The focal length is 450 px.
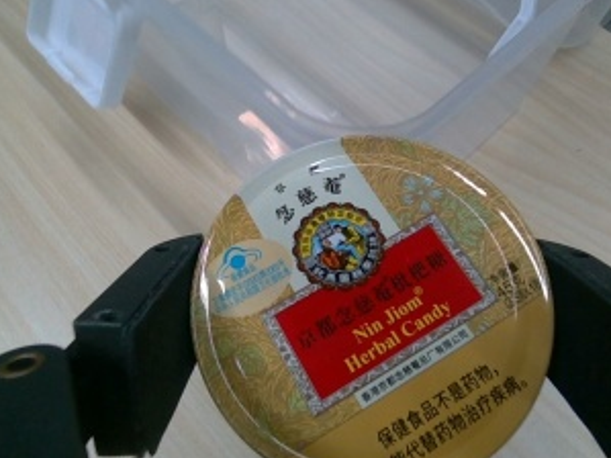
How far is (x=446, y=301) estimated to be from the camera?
0.071 metres

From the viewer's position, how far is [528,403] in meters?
0.066

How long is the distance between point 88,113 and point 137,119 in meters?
0.030

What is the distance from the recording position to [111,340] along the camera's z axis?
0.206 feet

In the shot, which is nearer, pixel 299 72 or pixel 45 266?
pixel 45 266

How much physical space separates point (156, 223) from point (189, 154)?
0.151 ft

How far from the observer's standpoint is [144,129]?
0.266 meters

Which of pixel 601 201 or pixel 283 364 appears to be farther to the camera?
pixel 601 201

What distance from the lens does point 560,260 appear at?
0.262 feet

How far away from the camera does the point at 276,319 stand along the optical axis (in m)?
0.072

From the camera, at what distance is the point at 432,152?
0.263ft

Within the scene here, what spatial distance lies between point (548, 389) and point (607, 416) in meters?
0.159

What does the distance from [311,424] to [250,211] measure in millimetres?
36

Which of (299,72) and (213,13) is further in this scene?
(213,13)

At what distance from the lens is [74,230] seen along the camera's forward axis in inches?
9.38

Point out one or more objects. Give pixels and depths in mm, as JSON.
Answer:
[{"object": "round gold candy tin", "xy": [374, 313], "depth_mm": 71}]

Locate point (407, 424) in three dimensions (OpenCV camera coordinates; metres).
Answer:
(0.015, 0.029, 0.065)

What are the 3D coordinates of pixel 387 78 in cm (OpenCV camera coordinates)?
(5.3, -9.6, 28.3)
